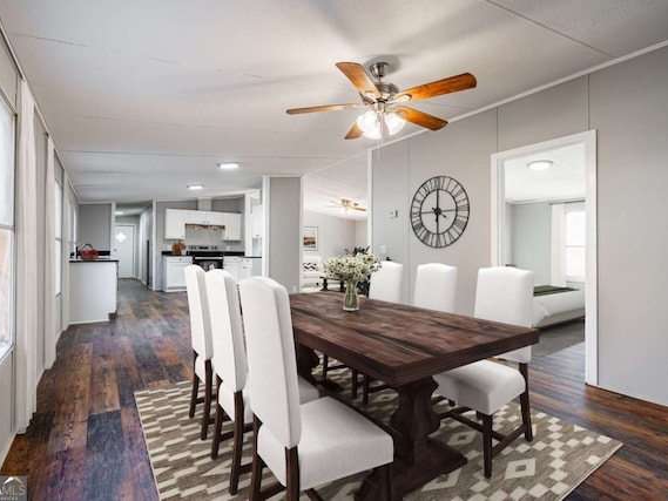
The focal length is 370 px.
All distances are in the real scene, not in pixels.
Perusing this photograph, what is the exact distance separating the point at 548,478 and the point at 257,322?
1.61 m

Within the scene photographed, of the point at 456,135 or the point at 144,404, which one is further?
the point at 456,135

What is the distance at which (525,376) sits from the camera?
82.6 inches

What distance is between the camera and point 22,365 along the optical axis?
7.04ft

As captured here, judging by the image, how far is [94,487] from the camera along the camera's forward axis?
5.55 ft

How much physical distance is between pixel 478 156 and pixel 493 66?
1.09 m

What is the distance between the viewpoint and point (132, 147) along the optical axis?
14.4ft

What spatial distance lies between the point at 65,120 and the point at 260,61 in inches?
87.0

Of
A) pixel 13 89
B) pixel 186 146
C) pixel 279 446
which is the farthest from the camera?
pixel 186 146

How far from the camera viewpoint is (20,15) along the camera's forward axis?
1.91m

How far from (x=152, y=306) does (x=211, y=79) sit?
5.35m

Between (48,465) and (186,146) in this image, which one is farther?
(186,146)

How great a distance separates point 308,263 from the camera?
1153 centimetres

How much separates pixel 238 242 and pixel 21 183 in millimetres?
8262

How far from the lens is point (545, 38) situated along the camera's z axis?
94.3 inches

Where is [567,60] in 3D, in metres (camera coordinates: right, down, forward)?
(1.71, -1.39, 2.71)

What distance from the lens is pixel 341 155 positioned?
5299 millimetres

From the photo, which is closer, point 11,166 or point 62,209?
point 11,166

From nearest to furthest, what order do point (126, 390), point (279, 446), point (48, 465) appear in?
point (279, 446)
point (48, 465)
point (126, 390)

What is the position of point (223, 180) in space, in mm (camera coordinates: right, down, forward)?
(-2074, -1322, 6850)

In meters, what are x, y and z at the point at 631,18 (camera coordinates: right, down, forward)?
(1.77, -1.39, 2.22)

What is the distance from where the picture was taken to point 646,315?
2.63 metres

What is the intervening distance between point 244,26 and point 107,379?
9.75ft
